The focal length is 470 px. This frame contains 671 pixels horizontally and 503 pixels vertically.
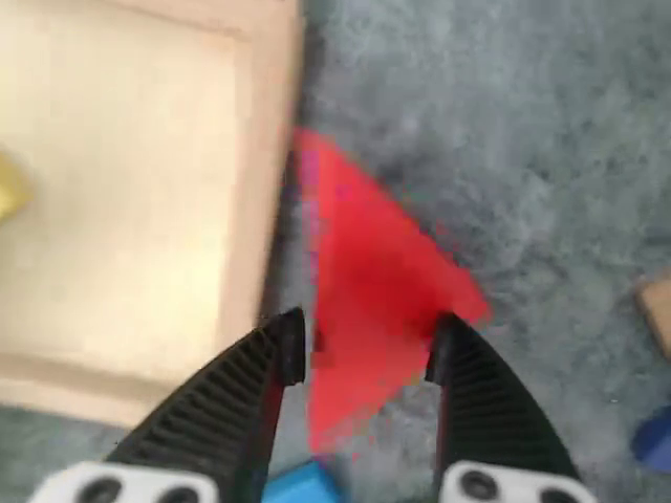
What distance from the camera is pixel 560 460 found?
0.079 m

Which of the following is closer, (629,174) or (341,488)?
(629,174)

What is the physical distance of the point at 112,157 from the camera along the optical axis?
0.121m

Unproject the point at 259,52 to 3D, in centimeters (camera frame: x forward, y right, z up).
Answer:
(10.6, -1.9, 4.5)

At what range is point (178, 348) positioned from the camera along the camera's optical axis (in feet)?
0.462

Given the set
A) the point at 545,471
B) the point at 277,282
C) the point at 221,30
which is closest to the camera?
the point at 545,471

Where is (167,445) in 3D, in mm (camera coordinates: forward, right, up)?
(79, -30, -32)

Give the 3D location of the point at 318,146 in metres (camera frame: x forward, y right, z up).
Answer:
(0.119, -0.007, 0.027)

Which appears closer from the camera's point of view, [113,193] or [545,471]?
[545,471]

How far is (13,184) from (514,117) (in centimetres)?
12.8

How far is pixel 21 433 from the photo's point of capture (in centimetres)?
15.3

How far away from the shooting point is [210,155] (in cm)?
12.1

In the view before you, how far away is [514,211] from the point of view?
0.408ft

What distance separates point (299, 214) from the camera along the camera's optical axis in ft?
0.413

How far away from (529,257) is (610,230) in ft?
0.071

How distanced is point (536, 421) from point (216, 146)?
9.5cm

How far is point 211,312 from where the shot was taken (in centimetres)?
13.7

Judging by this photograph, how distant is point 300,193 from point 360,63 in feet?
0.115

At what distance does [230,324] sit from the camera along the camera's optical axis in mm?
137

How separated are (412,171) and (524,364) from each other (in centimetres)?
6.8

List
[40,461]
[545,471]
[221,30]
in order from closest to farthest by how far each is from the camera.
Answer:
1. [545,471]
2. [221,30]
3. [40,461]

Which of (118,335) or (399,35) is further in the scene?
(118,335)

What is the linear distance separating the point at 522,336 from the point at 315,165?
3.05 inches
